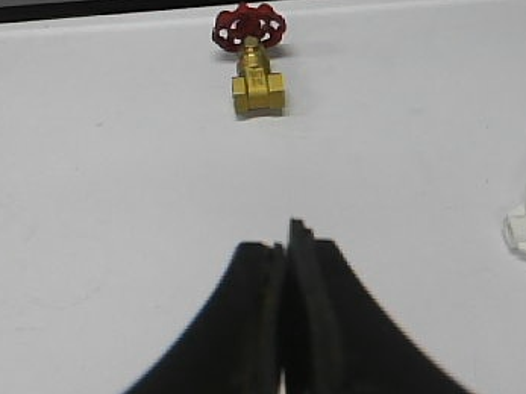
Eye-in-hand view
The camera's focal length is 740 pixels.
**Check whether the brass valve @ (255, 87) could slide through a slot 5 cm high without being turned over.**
yes

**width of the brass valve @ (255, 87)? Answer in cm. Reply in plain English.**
The width across the brass valve @ (255, 87) works out to 2.8 cm.

